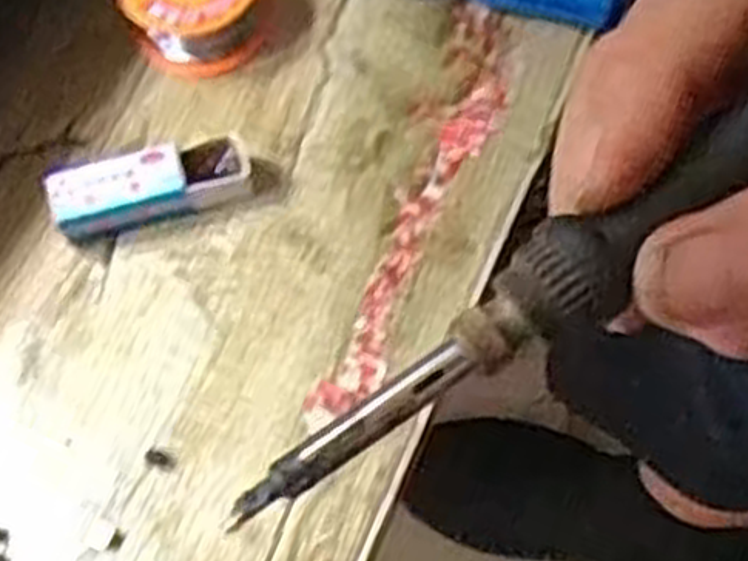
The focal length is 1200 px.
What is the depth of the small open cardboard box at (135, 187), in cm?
43.7
